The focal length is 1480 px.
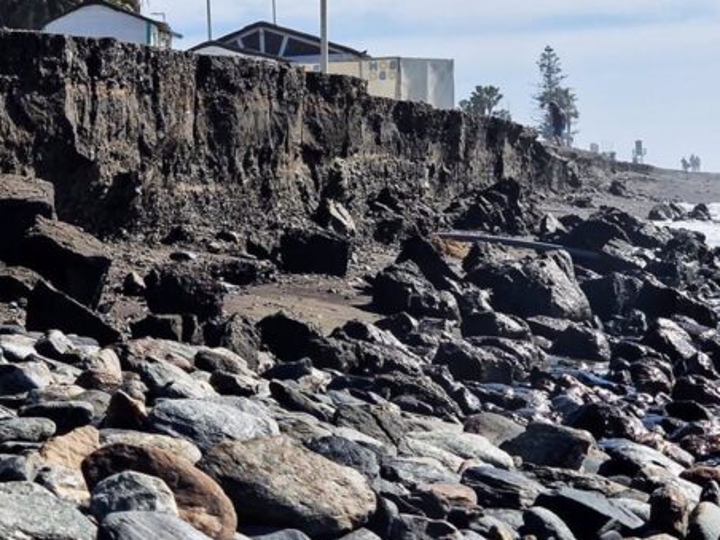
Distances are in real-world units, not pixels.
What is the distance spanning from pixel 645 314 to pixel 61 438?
10.3m

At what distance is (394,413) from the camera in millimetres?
7417

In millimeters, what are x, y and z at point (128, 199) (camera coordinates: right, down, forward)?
(-2017, -611, 13140)

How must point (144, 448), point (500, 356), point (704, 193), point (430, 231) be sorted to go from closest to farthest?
point (144, 448), point (500, 356), point (430, 231), point (704, 193)

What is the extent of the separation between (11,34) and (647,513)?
7.25m

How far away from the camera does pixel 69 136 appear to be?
40.2ft

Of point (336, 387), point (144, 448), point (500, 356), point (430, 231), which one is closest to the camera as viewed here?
point (144, 448)

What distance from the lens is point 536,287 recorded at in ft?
46.0

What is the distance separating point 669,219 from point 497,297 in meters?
22.0

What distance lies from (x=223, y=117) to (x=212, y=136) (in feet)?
1.10

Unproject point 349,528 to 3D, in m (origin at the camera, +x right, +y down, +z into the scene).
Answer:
(-0.03, 0.85, 4.86)

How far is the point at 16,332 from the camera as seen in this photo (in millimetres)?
8164

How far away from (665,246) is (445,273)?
935 cm

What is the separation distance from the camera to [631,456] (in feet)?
24.5

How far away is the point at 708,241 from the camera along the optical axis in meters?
28.6

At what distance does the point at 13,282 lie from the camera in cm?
941

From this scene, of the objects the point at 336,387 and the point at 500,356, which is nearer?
the point at 336,387

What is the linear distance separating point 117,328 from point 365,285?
5.32 metres

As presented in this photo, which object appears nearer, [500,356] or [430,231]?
[500,356]

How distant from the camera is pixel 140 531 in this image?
13.0ft

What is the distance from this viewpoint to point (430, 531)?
5176mm

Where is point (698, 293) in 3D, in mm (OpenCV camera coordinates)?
(4188, 295, 18096)

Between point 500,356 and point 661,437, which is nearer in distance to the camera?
point 661,437
